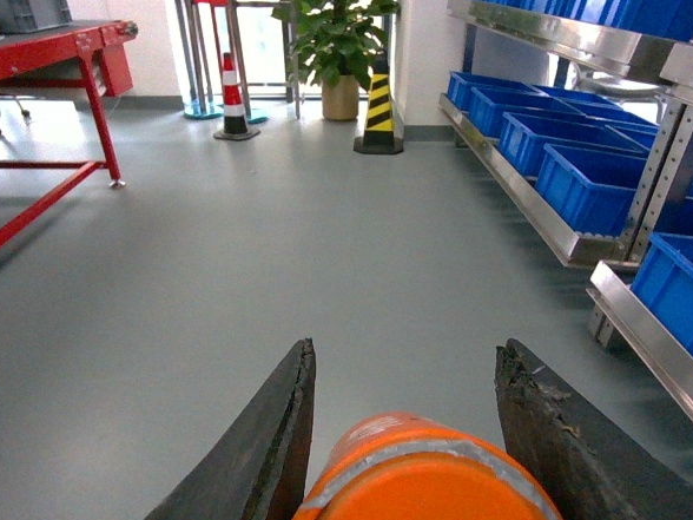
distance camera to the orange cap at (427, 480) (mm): 64
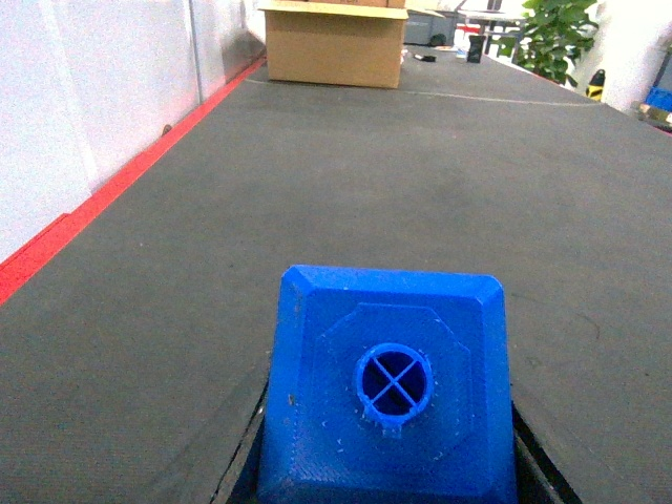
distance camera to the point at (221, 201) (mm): 671
